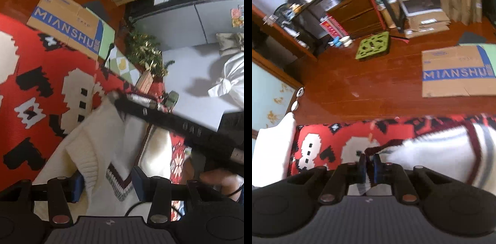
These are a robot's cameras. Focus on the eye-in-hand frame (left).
Q1. Range to the small decorated tree at (x=144, y=52), in centimetres? Just the number.
A1. 132.7

Q2. what depth is the point at (x=80, y=158) at
(Unit: centimetres) Just the number.
A2. 13.8

Q3. What's the length of the vector from the small decorated tree at (x=144, y=52) to the point at (x=80, y=61), in centimetres? Just the number.
A3. 126.7

Q4. Of the point at (x=22, y=139) and the point at (x=195, y=41), which has the smaller depth?
A4. point at (x=22, y=139)

Q5. The point at (x=132, y=47) vs the point at (x=195, y=127), which is nearer the lens?
A5. point at (x=195, y=127)

Q6. Is the point at (x=80, y=61) out past 40 cm from the camera?
A6. Nope.

Q7. Guess how far the point at (x=235, y=71) is from the lens. (Unit: centimetres) Just the number.
A7. 113.5

